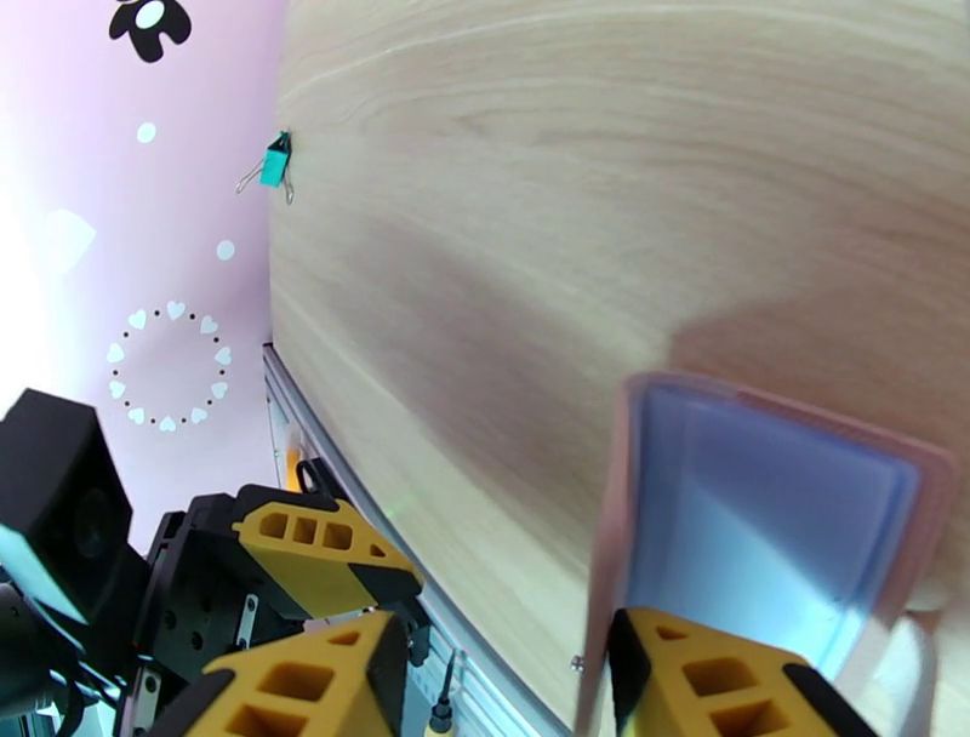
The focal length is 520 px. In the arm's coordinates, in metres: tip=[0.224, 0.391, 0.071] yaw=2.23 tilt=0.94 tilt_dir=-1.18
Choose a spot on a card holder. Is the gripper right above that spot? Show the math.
Card holder: pixel (763, 532)
Going straight down, the gripper lands at: (689, 527)
Error right in the picture ≈ 0.021 m
Error up in the picture ≈ 0.008 m
Picture right, in the arm's axes = (cos(yaw), sin(yaw)) = (cos(2.23), sin(2.23)) = (-0.612, 0.790)
Picture up, in the arm's axes = (-sin(yaw), cos(yaw)) = (-0.790, -0.612)
Move = error right · picture right + error up · picture up = 0.021 · (-0.612, 0.790) + 0.008 · (-0.790, -0.612) = (-0.019, 0.012) m
Goal = tip + move = (0.224, 0.391) + (-0.019, 0.012) = (0.205, 0.403) m
Length of the move = √((-0.019)² + 0.012²) = 0.022 m
Lined up (within 0.02 m)? 0.022 ≥ 0.02, so no
